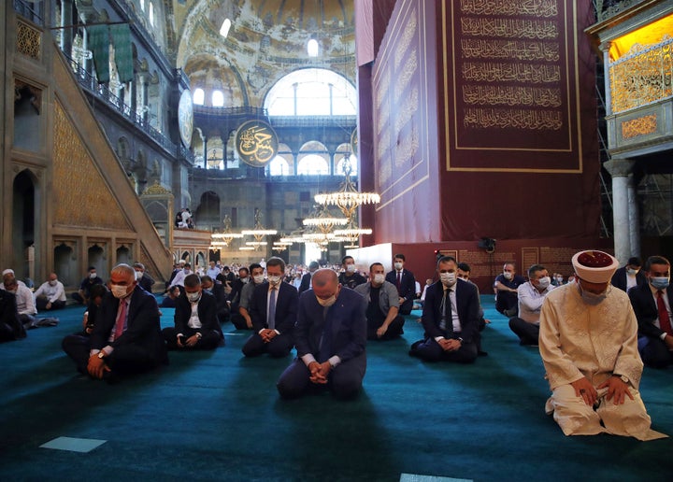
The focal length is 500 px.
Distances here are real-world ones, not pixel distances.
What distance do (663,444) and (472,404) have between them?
32.6 inches

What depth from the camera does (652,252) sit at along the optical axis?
9055mm

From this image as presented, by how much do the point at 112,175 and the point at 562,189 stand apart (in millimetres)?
8145

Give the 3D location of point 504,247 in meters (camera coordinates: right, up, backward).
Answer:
(2.84, -0.10, -8.52)

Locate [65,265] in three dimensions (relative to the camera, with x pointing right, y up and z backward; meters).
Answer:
(-4.64, -0.42, -8.63)

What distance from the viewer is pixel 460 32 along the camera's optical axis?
8820 mm

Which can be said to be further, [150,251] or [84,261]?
[150,251]

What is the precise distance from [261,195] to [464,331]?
65.9ft

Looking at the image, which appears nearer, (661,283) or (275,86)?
(661,283)

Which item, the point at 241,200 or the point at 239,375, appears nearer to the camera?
the point at 239,375

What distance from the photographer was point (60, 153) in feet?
26.9

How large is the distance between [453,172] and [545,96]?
2.37 m

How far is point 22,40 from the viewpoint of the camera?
7496 millimetres

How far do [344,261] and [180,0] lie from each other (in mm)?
16551

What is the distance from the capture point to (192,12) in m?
19.2

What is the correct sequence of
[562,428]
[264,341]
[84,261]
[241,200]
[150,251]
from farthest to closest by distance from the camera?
[241,200] > [150,251] > [84,261] > [264,341] > [562,428]

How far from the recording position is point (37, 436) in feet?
6.95

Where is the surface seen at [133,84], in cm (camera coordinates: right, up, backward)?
(-633, 487, -1567)

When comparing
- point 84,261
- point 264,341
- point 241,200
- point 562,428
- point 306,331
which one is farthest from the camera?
point 241,200

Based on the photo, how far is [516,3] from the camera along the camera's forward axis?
30.2 ft

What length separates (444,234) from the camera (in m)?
8.58

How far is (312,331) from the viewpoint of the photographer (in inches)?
109

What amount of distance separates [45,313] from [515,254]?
7290 mm
